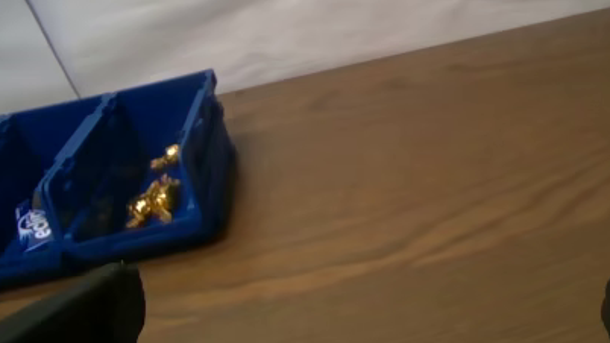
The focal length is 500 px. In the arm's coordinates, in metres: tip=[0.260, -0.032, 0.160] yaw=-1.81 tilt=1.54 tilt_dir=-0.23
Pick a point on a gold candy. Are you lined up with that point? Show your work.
Gold candy: at (157, 202)
Spot straight below the gripper: below the picture
Offset right in the picture ≈ -0.220 m
Offset up in the picture ≈ 0.245 m
Picture right, in the arm's axes = (cos(yaw), sin(yaw)) = (cos(-1.81), sin(-1.81)) = (-0.237, -0.972)
Picture up, in the arm's axes = (-sin(yaw), cos(yaw)) = (0.972, -0.237)
Move = offset right * picture right + offset up * picture up = -0.220 * (-0.237, -0.972) + 0.245 * (0.972, -0.237) = (0.290, 0.156) m
New position = tip + move = (0.260, -0.032) + (0.290, 0.156) = (0.550, 0.124) m
Length of the move = sqrt(0.290^2 + 0.156^2) = 0.329 m
Lined up (within 0.02 m)? 0.329 >= 0.02, so no
